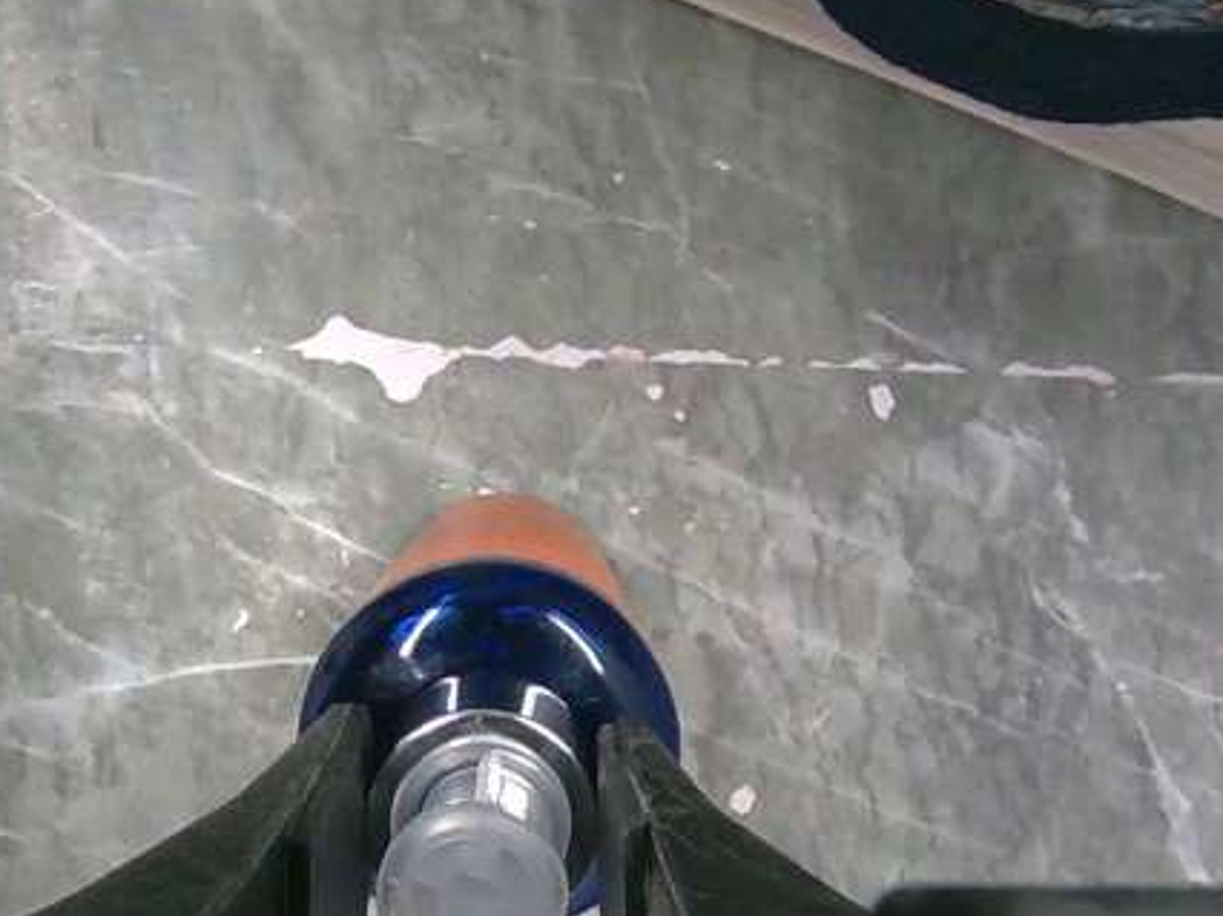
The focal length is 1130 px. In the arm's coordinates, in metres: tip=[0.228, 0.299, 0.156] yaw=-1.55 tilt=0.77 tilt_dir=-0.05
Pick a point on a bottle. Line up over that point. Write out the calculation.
Bottle: pixel (498, 650)
Spot straight below the gripper: (511, 725)
Gap right in the picture ≈ -0.002 m
Gap up in the picture ≈ 0.009 m
Picture right, in the arm's axes = (cos(yaw), sin(yaw)) = (cos(-1.55), sin(-1.55)) = (0.021, -1.000)
Picture up, in the arm's axes = (-sin(yaw), cos(yaw)) = (1.000, 0.021)
Move = gap right * picture right + gap up * picture up = -0.002 * (0.021, -1.000) + 0.009 * (1.000, 0.021) = (0.009, 0.002) m
New position = tip + move = (0.228, 0.299) + (0.009, 0.002) = (0.237, 0.301) m
Length of the move = sqrt(0.009^2 + 0.002^2) = 0.009 m
Lined up before moving (within 0.02 m)? 0.009 < 0.02, so yes
